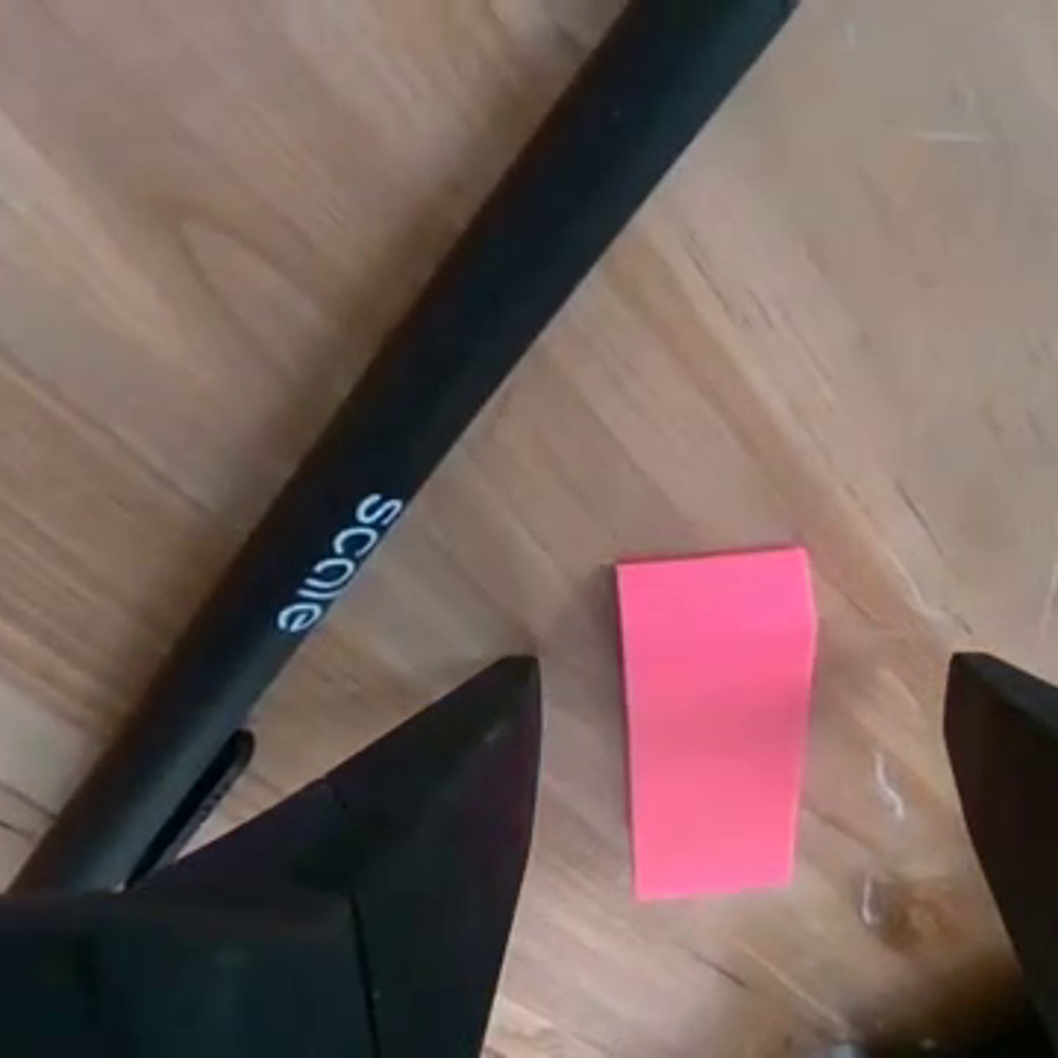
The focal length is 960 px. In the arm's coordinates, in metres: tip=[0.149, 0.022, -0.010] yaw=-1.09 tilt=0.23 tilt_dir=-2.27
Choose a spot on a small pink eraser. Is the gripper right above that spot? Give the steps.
Small pink eraser: pixel (715, 715)
Going straight down, the gripper lands at: (751, 676)
Error right in the picture ≈ -0.005 m
Error up in the picture ≈ -0.007 m
Picture right, in the arm's axes = (cos(yaw), sin(yaw)) = (cos(-1.09), sin(-1.09)) = (0.462, -0.887)
Picture up, in the arm's axes = (-sin(yaw), cos(yaw)) = (0.887, 0.462)
Move = error right × picture right + error up × picture up = -0.005 × (0.462, -0.887) + (-0.007) × (0.887, 0.462) = (-0.009, 0.001) m
Goal = tip + move = (0.149, 0.022) + (-0.009, 0.001) = (0.140, 0.023) m
Distance to move = √((-0.009)² + 0.001²) = 0.009 m
Lined up (within 0.02 m)? 0.009 < 0.02, so yes
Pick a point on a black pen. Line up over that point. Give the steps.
Black pen: pixel (412, 442)
Going straight down, the gripper lands at: (751, 676)
Error right in the picture ≈ -0.033 m
Error up in the picture ≈ 0.035 m
Picture right, in the arm's axes = (cos(yaw), sin(yaw)) = (cos(-1.09), sin(-1.09)) = (0.462, -0.887)
Picture up, in the arm's axes = (-sin(yaw), cos(yaw)) = (0.887, 0.462)
Move = error right × picture right + error up × picture up = -0.033 × (0.462, -0.887) + 0.035 × (0.887, 0.462) = (0.016, 0.045) m
Goal = tip + move = (0.149, 0.022) + (0.016, 0.045) = (0.165, 0.067) m
Distance to move = √(0.016² + 0.045²) = 0.048 m
Lined up to begin with (within 0.02 m)? 0.048 ≥ 0.02, so no
